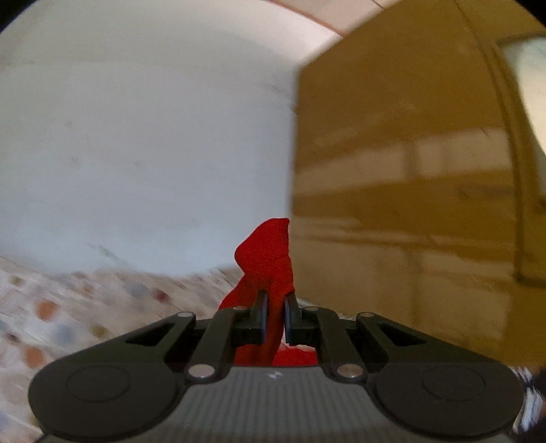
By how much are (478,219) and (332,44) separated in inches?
54.52

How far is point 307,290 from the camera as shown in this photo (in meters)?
1.45

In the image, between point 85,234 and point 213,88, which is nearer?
point 85,234

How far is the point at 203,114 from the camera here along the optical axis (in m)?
1.38

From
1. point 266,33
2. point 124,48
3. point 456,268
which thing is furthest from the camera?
point 266,33

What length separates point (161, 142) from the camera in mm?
1276

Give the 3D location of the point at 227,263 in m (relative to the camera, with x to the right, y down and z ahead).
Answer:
(-0.290, 0.161, 1.478)

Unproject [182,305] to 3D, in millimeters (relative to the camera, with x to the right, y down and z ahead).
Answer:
(-222, 165, 556)

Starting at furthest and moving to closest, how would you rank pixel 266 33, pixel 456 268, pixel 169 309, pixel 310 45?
1. pixel 310 45
2. pixel 266 33
3. pixel 456 268
4. pixel 169 309

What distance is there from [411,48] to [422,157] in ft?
1.79

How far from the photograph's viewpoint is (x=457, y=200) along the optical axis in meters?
0.69

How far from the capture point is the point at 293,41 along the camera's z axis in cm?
165.3

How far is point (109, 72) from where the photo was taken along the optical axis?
106.0 cm

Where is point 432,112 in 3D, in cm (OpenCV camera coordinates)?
(60.2, -47.6, 74.8)

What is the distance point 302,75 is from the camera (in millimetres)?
1586

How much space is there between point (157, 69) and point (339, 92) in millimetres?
1132

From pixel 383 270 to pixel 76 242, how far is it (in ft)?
5.03

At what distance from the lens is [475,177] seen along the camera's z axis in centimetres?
62.4

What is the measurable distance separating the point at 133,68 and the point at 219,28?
2.366 feet

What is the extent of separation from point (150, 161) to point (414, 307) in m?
1.47

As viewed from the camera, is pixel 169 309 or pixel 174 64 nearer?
pixel 169 309

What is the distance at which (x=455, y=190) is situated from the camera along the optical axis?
2.285ft

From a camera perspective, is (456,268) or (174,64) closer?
(456,268)
